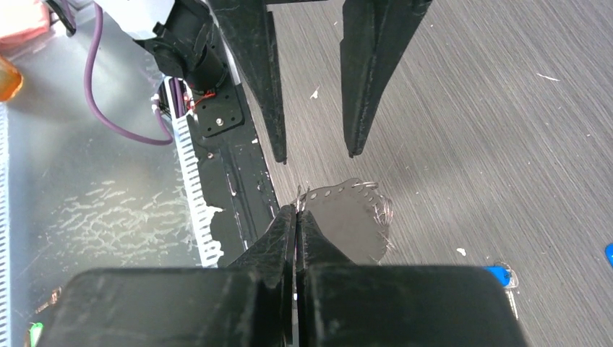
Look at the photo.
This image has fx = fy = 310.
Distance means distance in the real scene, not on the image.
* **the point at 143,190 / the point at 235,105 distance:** 195 mm
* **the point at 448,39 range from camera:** 426 mm
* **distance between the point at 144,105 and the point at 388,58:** 508 mm
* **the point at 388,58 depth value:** 122 mm
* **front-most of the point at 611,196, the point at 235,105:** the point at 611,196
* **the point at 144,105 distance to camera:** 525 mm
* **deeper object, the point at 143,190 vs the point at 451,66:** the point at 143,190
